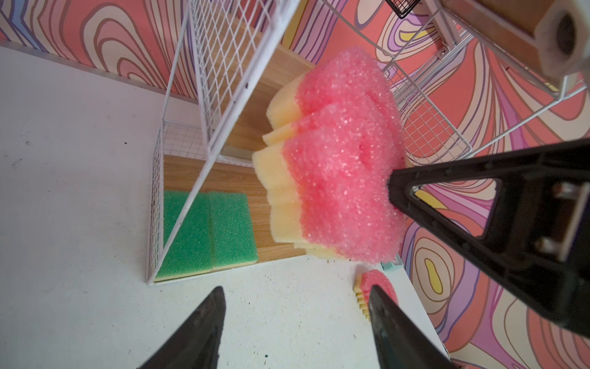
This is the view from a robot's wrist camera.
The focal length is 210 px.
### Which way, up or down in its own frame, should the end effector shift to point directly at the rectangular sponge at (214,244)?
down

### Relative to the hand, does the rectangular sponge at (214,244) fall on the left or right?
left

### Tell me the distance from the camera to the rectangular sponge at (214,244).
approx. 299 mm

